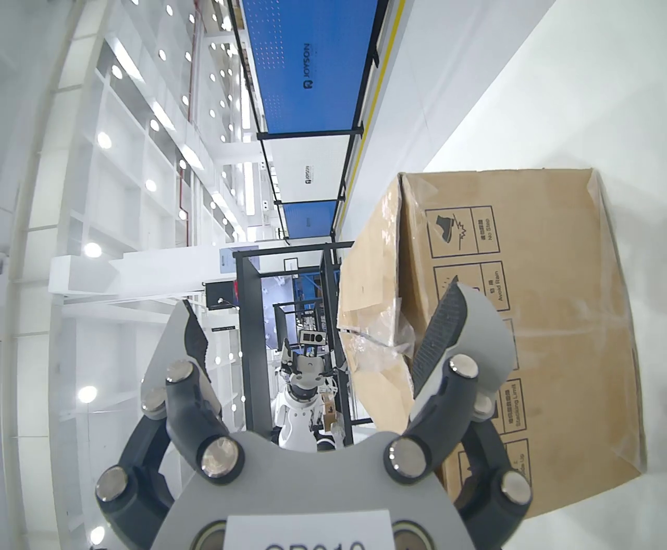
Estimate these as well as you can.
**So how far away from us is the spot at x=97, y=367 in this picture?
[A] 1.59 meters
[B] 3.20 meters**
[B] 3.20 meters

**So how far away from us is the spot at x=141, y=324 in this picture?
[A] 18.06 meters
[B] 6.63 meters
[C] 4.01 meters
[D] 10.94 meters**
[C] 4.01 meters

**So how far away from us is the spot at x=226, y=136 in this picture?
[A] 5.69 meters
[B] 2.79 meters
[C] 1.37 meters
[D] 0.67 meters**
[A] 5.69 meters

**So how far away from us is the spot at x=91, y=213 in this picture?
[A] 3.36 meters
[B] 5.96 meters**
[A] 3.36 meters

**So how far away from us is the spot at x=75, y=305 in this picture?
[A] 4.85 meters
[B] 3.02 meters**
[B] 3.02 meters

